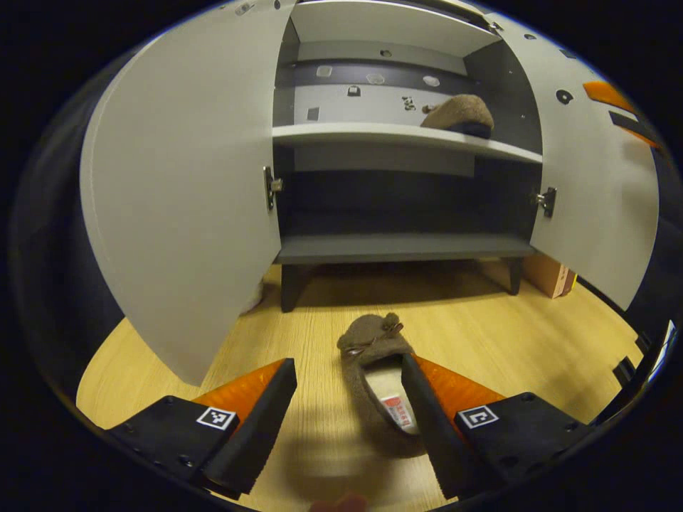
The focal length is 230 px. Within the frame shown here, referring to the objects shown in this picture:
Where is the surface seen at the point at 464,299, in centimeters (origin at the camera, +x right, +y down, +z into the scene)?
(24.4, 9.8, 39.7)

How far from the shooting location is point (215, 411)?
0.065 m

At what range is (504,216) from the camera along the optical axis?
0.459 metres

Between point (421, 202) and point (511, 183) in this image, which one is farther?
point (421, 202)

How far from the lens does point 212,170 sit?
0.511ft

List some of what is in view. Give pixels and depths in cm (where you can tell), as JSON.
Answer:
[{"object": "shoe cabinet", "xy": [405, 249], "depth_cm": 36.5}, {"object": "slipper", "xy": [380, 380]}, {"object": "wooden floor", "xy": [533, 341], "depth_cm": 26.5}]

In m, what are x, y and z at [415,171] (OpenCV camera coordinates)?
(0.194, -0.256, 0.547)

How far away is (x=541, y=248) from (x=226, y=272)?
0.518 meters

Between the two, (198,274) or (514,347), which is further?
(514,347)

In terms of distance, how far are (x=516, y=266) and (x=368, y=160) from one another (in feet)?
1.484

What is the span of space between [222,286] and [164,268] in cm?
7.6

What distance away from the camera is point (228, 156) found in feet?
0.584

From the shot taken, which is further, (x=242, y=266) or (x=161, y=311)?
(x=242, y=266)

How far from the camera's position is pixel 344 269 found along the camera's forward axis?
0.508 m

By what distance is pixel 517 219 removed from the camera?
41.0cm

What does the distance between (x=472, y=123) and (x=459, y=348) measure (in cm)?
39.3

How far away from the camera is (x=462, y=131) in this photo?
270mm

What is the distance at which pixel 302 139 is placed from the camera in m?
0.332
